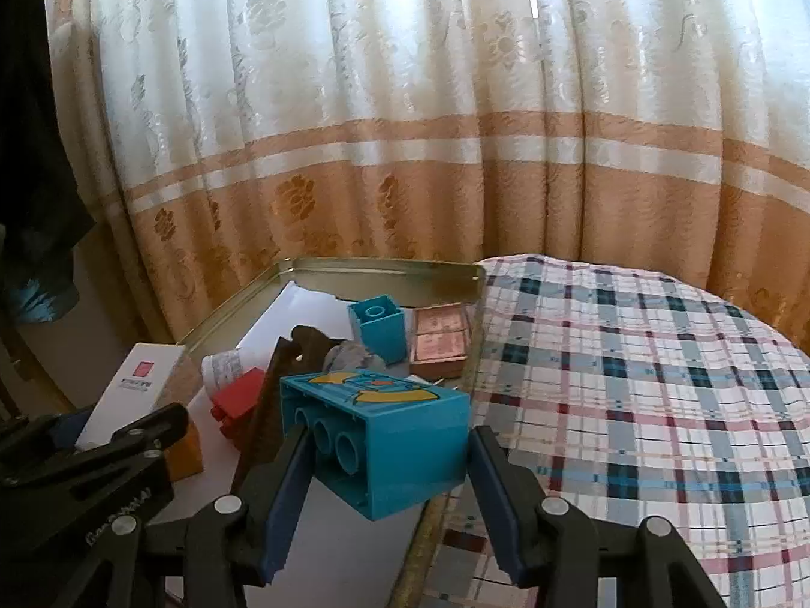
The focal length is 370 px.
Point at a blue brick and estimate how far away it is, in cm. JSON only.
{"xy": [392, 454], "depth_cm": 9.6}
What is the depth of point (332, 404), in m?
0.11
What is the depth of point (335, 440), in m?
0.11
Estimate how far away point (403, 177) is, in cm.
52.4
